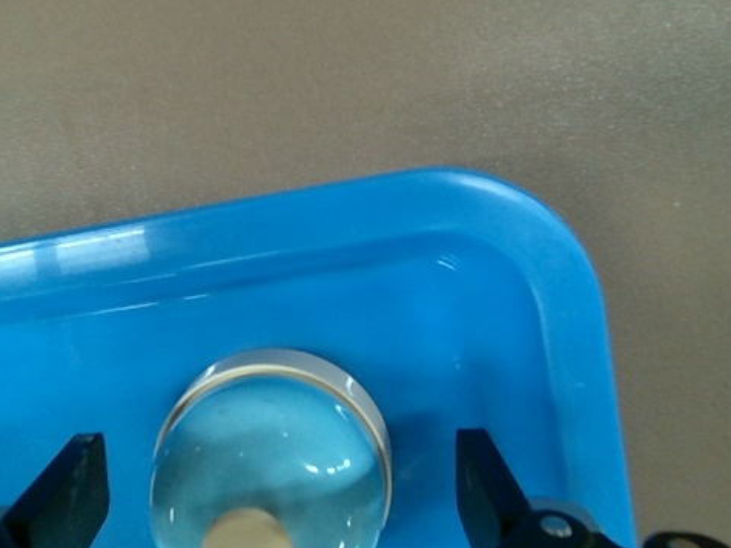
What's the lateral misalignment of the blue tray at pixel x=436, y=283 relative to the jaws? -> 0.042 m right
